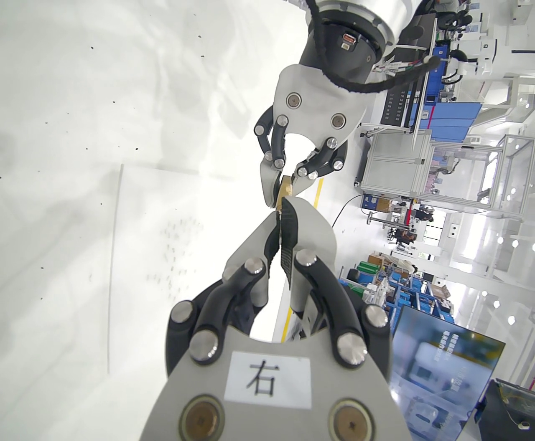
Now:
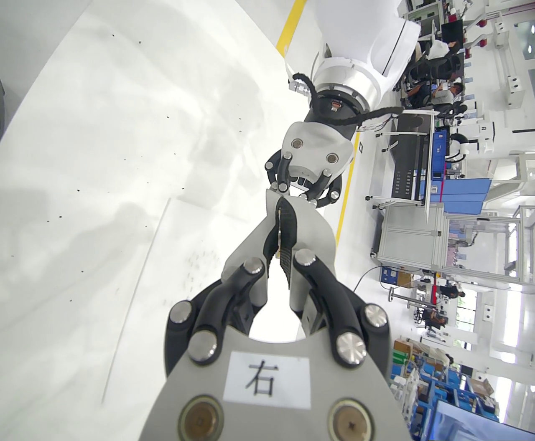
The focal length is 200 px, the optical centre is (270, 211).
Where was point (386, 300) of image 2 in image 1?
[365, 223]
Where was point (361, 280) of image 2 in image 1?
[344, 207]
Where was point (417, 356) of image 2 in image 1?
[387, 266]
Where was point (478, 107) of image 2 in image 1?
[484, 19]
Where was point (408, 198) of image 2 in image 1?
[398, 124]
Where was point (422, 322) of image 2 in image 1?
[394, 239]
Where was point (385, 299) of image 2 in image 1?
[364, 222]
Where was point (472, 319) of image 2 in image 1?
[438, 235]
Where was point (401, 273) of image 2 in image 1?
[381, 200]
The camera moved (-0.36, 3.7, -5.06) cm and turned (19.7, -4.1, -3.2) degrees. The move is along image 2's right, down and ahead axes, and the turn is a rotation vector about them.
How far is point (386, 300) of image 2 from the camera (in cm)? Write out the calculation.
Match in image 1: (365, 223)
Lens distortion: small
Without the rotation = (365, 223) rotated by (-19.7, 4.1, 3.2) degrees = (390, 305)
Parallax in y = 305 - 300 = 5 px, too small to triangulate
Depth: about 379.0 cm
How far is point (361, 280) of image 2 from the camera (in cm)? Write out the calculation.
Match in image 1: (344, 207)
Lens distortion: small
Without the rotation = (344, 207) rotated by (-19.7, 4.1, 3.2) degrees = (364, 284)
Parallax in y = 284 - 280 = 4 px, too small to triangulate
Depth: about 277.2 cm
